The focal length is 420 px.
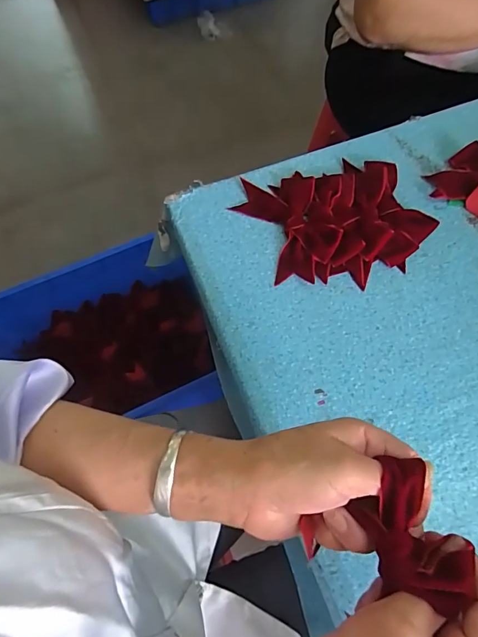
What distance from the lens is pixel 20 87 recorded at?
1690mm

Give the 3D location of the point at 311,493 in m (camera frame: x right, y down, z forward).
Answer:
(0.041, 0.099, 0.239)

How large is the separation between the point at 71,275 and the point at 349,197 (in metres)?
0.79

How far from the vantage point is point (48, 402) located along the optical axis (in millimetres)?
313

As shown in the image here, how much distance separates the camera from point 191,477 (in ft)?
0.87

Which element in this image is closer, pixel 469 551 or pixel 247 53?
pixel 469 551

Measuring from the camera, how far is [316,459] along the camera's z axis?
0.24 m

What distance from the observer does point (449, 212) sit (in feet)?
1.54

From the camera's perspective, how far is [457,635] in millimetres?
213

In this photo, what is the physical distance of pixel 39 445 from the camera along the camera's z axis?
0.945 feet

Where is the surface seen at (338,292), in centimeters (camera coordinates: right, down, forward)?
(10.4, -2.7, 43.2)

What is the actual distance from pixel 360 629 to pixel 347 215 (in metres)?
0.36

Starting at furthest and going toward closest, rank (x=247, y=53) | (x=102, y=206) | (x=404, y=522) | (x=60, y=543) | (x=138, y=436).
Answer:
(x=247, y=53) > (x=102, y=206) > (x=138, y=436) > (x=404, y=522) > (x=60, y=543)

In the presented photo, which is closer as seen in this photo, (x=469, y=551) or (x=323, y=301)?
(x=469, y=551)

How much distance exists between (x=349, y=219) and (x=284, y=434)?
277 mm

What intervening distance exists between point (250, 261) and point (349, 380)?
16.1 cm

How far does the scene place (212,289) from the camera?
1.433 feet

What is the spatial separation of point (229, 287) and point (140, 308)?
0.80 m

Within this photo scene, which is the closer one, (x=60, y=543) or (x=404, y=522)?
(x=60, y=543)

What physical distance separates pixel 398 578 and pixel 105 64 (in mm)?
2107

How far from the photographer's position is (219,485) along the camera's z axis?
0.26 meters

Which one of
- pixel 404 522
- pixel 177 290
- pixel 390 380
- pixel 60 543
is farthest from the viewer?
pixel 177 290

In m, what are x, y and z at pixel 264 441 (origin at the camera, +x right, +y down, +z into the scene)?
(0.016, 0.076, 0.262)
